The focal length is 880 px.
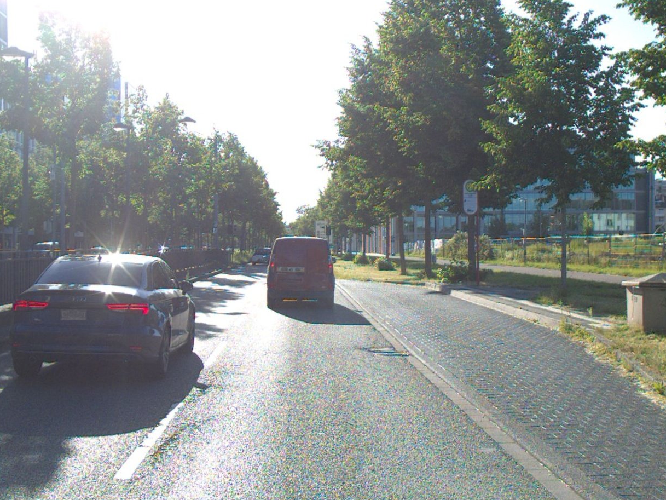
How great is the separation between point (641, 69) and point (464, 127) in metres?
18.8

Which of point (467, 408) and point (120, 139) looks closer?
point (467, 408)

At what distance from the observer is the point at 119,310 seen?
29.7 feet

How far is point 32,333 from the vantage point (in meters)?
8.95

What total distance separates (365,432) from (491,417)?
4.81ft

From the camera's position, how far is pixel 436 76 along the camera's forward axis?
98.3ft

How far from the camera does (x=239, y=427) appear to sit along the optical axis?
7.55 m

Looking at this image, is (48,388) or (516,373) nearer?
(48,388)

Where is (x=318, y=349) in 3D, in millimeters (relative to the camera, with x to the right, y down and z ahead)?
(-229, 1468, 13661)

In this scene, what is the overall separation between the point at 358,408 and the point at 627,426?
247cm

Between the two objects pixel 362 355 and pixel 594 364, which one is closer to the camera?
pixel 594 364

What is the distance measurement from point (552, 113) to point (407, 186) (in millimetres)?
19444

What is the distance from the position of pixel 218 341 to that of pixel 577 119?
10511mm

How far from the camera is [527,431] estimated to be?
7540 mm

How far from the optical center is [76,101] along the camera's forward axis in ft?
68.9

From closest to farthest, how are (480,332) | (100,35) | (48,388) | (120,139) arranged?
(48,388)
(480,332)
(100,35)
(120,139)

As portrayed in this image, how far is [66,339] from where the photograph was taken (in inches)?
348

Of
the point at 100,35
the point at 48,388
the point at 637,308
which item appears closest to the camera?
the point at 48,388

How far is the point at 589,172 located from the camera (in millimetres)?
21084

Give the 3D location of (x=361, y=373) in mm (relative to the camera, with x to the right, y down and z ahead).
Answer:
(360, 1481, 11122)

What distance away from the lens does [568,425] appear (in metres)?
7.64

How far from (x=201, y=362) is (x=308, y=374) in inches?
68.3

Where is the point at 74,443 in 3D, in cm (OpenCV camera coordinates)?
(-201, 143, 686)
